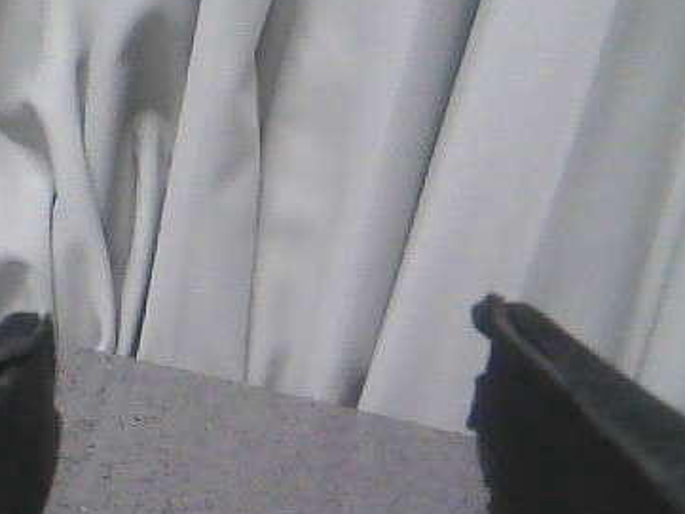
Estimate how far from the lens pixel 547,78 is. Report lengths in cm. roughly 57.9cm
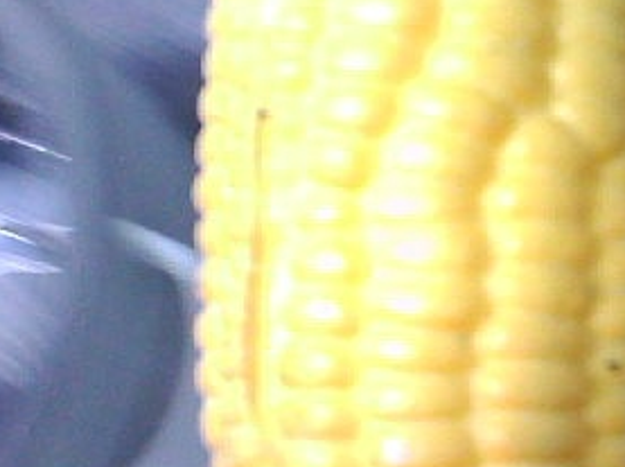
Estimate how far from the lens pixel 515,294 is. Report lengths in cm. roughly 7.7cm
